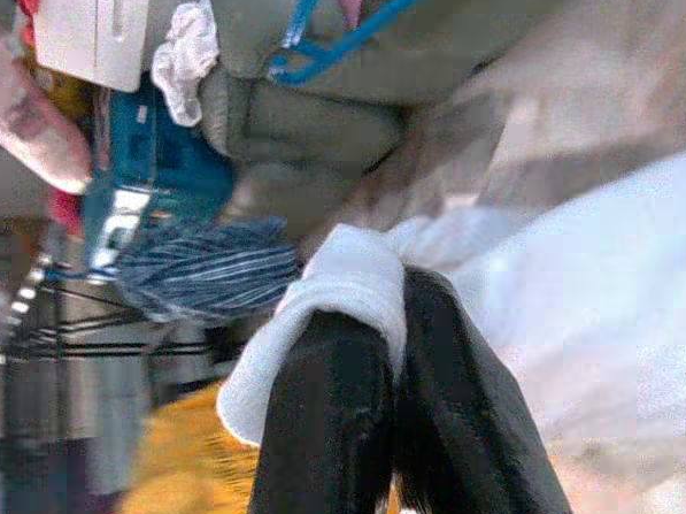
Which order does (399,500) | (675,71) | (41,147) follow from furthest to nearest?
(41,147) > (675,71) > (399,500)

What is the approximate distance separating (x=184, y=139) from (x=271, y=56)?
0.328 meters

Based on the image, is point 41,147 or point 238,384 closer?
point 238,384

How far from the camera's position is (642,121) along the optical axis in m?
0.830

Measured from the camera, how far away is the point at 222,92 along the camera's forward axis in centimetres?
91.7

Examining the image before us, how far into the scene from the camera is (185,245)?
780 mm

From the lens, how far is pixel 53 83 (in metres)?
1.012

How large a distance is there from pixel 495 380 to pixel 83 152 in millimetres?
1258

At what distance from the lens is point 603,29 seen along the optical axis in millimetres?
871

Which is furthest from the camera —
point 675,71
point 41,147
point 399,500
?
point 41,147

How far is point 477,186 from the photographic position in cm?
109.7

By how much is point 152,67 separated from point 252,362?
3.302ft

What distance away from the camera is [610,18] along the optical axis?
0.864 meters

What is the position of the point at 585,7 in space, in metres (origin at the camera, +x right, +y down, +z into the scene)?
(0.474, -0.488, 0.893)

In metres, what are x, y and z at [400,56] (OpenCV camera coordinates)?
(0.116, -0.404, 0.930)

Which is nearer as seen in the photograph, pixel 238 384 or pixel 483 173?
pixel 238 384

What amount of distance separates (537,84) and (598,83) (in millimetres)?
124

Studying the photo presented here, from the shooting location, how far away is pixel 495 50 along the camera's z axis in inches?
38.43

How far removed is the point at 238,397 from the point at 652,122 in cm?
98.0

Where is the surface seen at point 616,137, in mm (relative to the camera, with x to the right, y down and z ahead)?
(511, -223, 856)

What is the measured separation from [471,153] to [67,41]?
0.879 meters

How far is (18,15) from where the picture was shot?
872mm

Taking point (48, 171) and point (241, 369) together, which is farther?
point (48, 171)
